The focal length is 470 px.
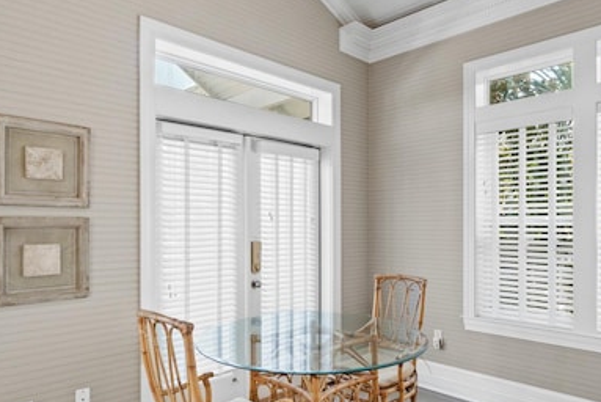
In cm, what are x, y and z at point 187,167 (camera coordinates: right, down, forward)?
(-77, -23, 332)

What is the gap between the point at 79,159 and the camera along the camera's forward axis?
270 centimetres

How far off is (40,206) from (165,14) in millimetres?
1433

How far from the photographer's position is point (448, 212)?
390cm

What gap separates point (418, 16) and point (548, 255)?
87.9 inches

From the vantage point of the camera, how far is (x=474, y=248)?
3710mm

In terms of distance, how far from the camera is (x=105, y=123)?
2.83 metres

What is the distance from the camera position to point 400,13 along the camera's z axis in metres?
4.26

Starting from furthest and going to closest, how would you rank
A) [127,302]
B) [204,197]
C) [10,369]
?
[204,197] → [127,302] → [10,369]

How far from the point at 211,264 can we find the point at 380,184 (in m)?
1.83

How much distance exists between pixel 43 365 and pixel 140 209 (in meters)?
0.99

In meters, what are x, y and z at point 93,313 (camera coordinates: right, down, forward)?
(-1.17, 0.64, 2.71)

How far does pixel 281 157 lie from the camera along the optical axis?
3.93 meters

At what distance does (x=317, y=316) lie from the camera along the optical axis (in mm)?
3187

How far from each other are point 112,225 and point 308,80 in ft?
6.64

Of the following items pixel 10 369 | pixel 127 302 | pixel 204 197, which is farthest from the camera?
pixel 204 197

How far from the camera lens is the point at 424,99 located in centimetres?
413

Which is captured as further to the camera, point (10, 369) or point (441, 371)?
point (441, 371)

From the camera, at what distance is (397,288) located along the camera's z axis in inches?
166

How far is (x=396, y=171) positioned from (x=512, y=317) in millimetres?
1587

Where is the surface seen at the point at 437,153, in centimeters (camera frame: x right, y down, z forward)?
(116, -40, 400)

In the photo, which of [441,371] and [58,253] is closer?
[58,253]

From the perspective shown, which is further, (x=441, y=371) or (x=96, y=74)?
(x=441, y=371)
